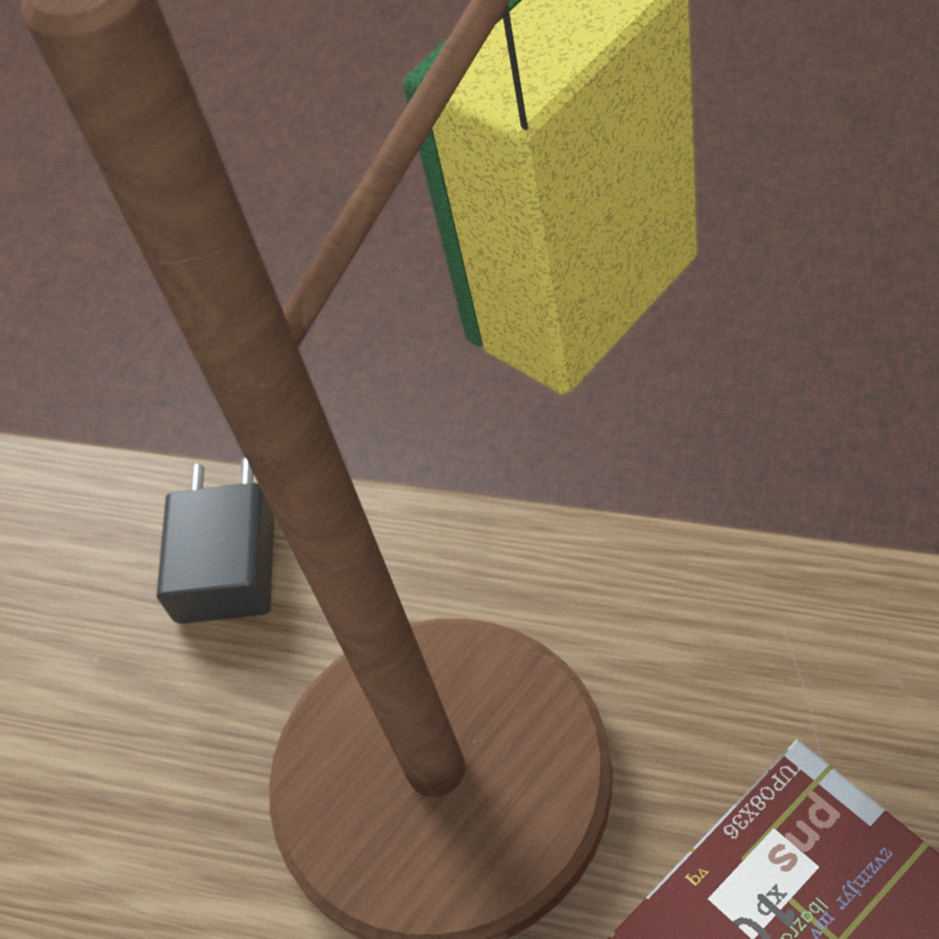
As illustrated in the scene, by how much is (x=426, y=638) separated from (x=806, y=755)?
14.5 cm

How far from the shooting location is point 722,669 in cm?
46.5

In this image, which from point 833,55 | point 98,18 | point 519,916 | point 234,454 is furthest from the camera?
point 833,55

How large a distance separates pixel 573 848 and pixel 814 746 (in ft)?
0.274

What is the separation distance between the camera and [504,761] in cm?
44.4

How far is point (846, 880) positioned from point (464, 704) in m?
0.144

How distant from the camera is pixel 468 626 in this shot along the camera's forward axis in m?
0.472

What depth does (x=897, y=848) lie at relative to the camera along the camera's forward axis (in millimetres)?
354

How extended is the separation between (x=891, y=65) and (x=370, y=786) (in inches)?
52.13

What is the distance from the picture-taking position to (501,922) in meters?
0.417

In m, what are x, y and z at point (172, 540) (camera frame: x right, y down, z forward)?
(-0.104, 0.025, 0.499)

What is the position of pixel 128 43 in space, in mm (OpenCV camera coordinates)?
(-49, -61, 205)

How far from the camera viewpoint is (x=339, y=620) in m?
0.346

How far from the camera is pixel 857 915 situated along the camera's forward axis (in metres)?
0.346

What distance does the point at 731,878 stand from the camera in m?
0.356

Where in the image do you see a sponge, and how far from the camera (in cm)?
(567, 182), 33.6 cm

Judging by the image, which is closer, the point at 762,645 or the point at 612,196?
the point at 612,196

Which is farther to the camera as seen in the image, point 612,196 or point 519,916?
point 519,916
